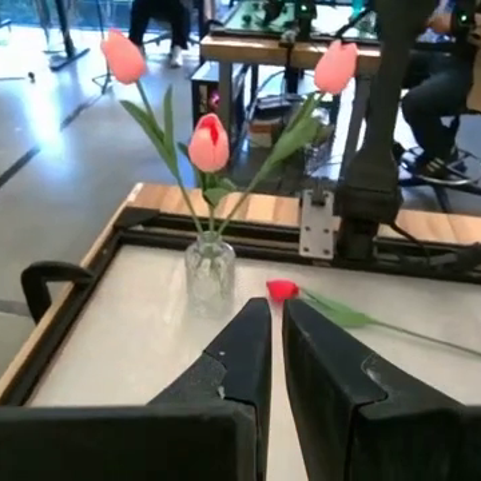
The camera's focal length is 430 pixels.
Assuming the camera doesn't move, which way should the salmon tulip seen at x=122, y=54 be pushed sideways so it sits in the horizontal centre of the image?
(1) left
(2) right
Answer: (2)
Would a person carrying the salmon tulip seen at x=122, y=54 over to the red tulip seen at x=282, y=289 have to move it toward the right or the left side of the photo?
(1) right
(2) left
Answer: (1)
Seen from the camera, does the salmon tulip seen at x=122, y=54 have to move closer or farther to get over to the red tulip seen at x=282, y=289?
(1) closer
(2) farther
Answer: (2)
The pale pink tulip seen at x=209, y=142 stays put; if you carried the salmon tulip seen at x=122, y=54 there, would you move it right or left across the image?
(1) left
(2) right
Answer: (2)
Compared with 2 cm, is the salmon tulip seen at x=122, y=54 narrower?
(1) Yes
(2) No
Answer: (2)
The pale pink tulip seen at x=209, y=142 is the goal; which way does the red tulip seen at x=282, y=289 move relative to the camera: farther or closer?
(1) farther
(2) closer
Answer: (2)
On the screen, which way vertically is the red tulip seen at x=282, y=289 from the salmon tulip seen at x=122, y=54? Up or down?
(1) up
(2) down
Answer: (2)
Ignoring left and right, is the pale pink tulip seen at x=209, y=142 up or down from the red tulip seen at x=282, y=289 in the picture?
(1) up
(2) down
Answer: (1)
